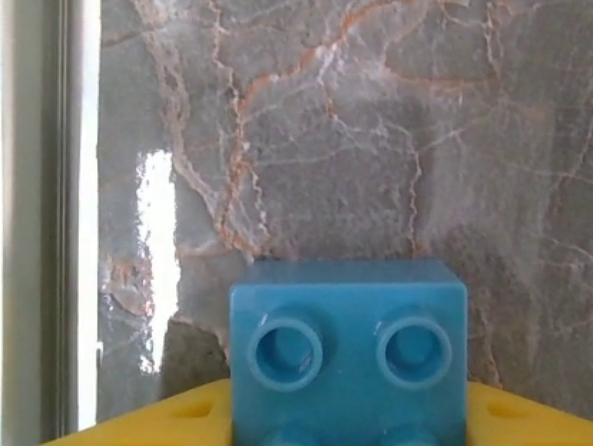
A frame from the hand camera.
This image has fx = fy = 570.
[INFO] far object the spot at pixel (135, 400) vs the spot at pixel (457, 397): The spot at pixel (135, 400).
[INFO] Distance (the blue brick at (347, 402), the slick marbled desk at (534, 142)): 51 millimetres.
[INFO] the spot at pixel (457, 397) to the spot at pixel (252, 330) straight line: 29 millimetres.
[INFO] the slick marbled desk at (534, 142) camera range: 89 millimetres.
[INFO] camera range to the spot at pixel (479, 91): 89 millimetres.
